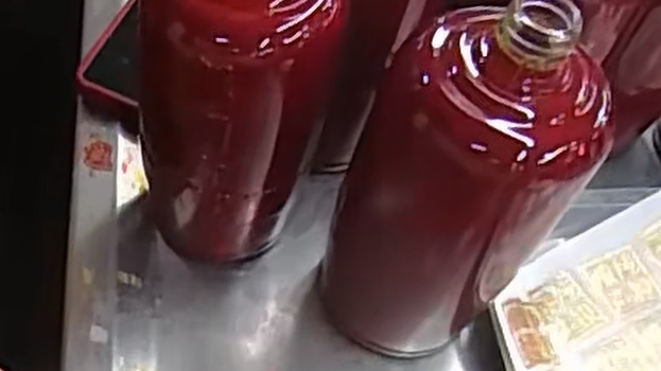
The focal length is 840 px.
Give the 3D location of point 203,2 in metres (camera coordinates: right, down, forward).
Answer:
(-0.048, -0.068, 0.306)

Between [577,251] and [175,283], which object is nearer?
[175,283]

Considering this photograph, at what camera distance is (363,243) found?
1.350ft

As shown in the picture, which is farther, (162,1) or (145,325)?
(145,325)

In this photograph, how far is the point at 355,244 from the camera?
0.41 meters

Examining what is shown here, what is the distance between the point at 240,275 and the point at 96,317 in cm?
7.7

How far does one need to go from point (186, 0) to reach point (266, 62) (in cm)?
3.9

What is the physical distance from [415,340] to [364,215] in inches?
2.51

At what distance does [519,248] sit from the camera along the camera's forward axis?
0.36 metres

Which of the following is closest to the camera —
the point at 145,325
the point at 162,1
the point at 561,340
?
the point at 162,1

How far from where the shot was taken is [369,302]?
16.08 inches

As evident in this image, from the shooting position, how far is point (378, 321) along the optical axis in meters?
0.41

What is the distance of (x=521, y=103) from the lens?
11.95 inches

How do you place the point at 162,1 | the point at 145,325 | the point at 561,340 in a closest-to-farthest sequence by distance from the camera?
1. the point at 162,1
2. the point at 145,325
3. the point at 561,340

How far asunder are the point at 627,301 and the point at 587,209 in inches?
2.01

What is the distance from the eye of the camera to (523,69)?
296 mm

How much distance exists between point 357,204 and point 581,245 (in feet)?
0.44

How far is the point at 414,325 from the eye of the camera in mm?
407

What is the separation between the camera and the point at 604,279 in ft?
1.52

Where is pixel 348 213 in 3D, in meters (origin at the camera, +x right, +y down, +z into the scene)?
(0.008, 0.013, 0.412)

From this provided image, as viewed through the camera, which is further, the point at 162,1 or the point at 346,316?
the point at 346,316

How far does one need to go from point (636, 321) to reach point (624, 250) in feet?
0.12

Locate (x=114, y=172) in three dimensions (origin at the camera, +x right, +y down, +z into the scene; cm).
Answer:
(-11.9, -0.7, 44.8)
